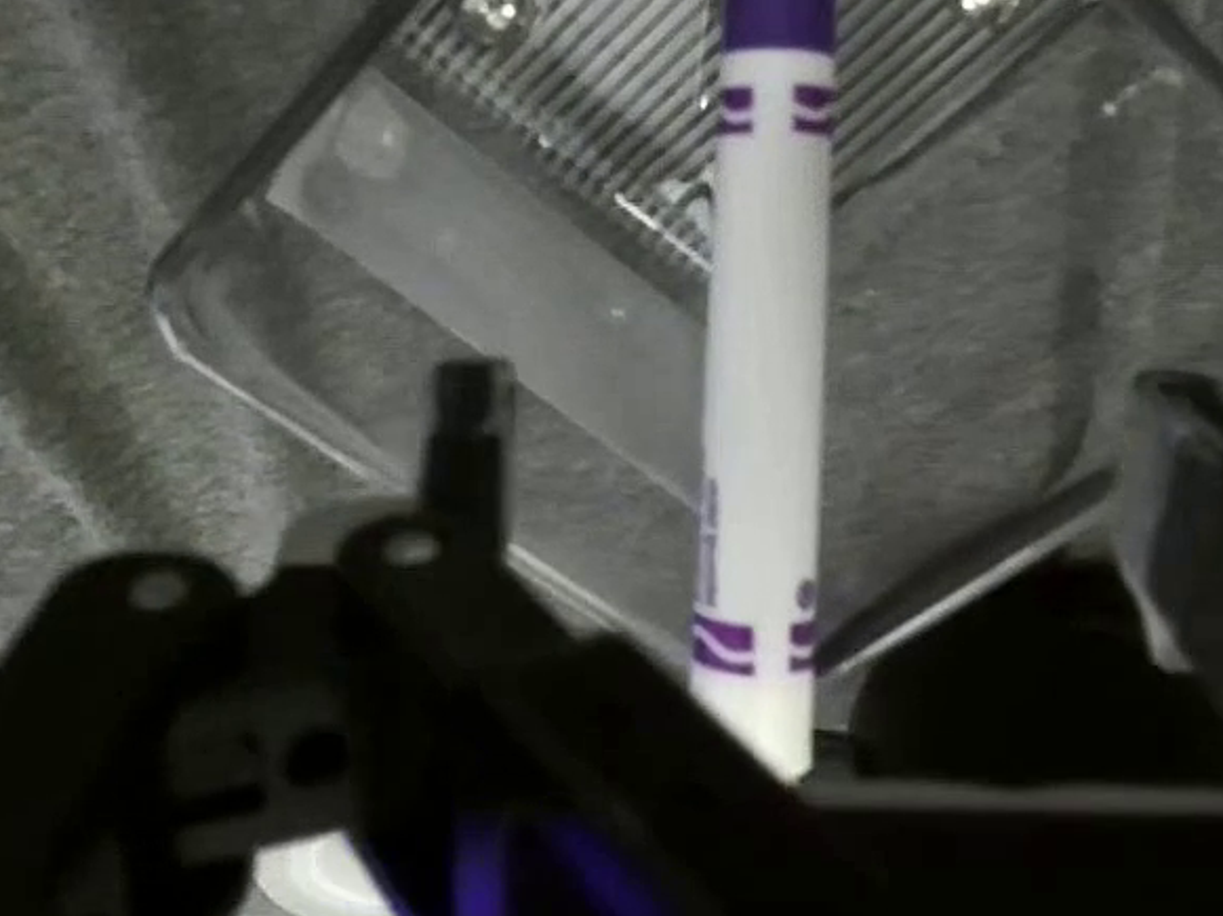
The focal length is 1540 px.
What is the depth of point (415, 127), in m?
0.25
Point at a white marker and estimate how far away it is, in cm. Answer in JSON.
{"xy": [773, 217], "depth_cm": 19.2}
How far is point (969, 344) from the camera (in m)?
0.27
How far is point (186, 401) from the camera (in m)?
0.29
